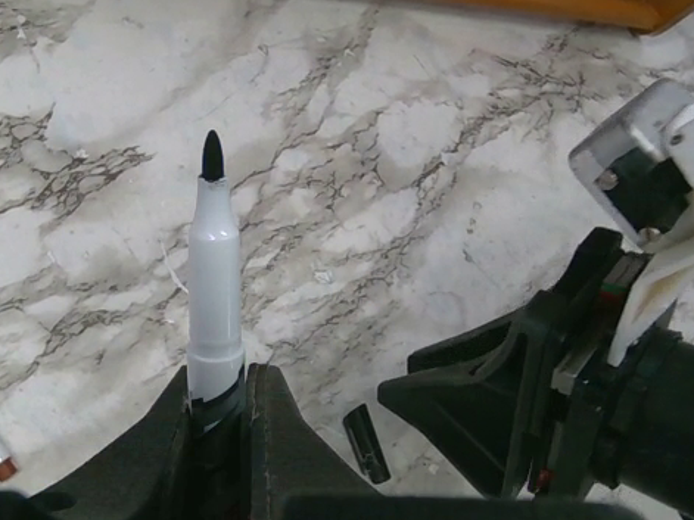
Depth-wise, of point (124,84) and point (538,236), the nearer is point (124,84).
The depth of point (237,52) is 384 millimetres.
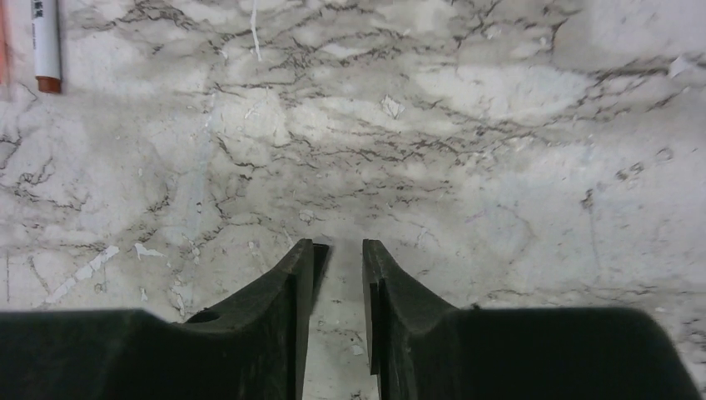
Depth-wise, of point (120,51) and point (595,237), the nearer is point (595,237).
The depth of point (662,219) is 157 millimetres.
